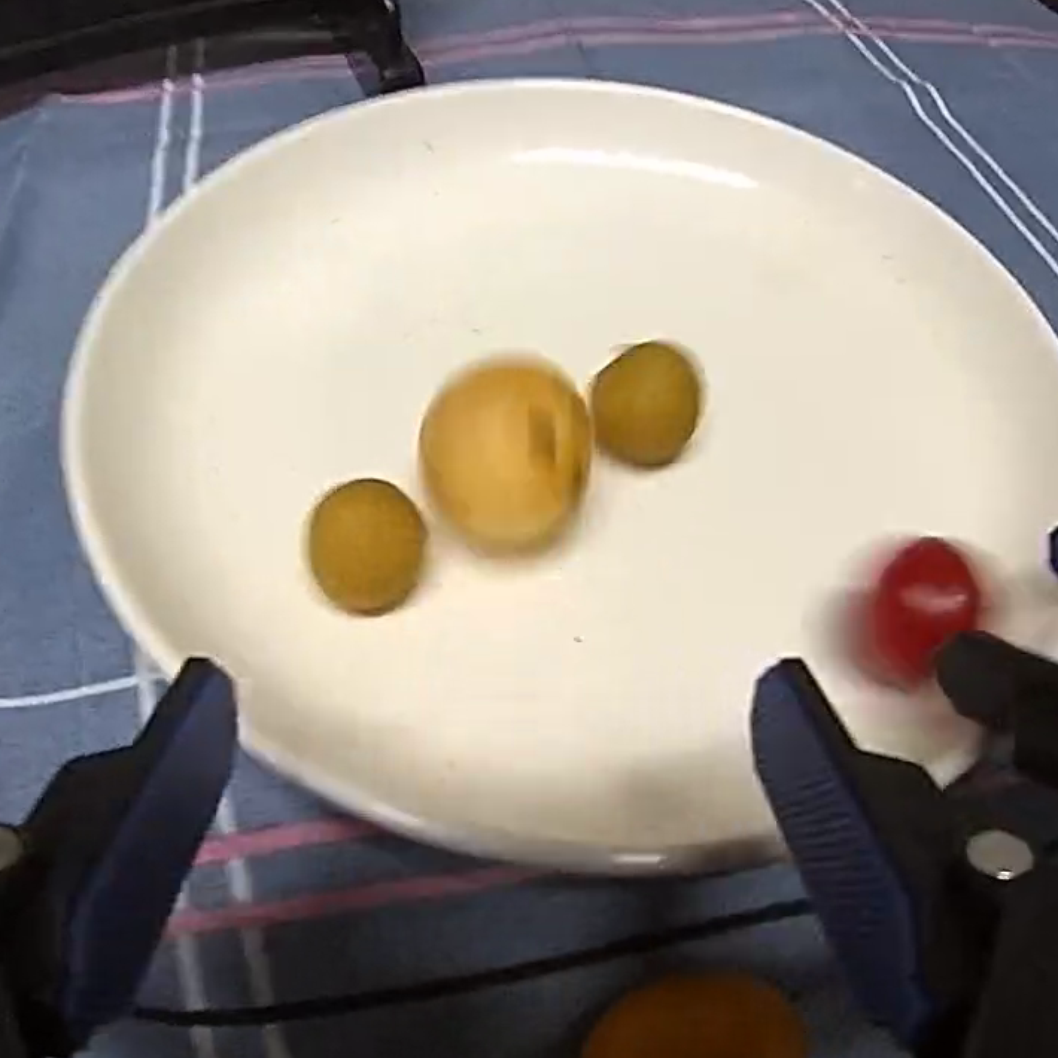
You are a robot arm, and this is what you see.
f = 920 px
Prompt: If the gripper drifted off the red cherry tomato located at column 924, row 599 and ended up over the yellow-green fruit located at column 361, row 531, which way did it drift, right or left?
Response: left

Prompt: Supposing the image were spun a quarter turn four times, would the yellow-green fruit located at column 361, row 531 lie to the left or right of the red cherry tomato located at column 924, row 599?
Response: left

